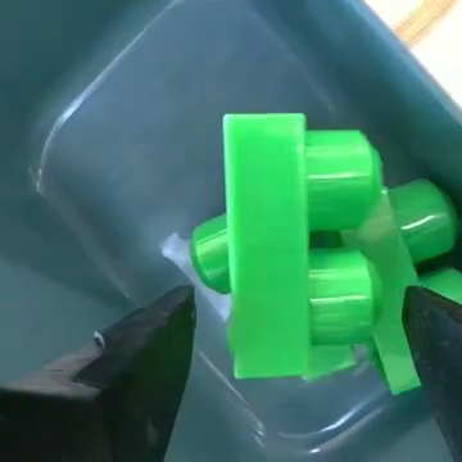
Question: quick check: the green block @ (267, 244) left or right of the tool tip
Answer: left

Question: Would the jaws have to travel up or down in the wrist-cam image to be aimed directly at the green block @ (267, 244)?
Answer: up

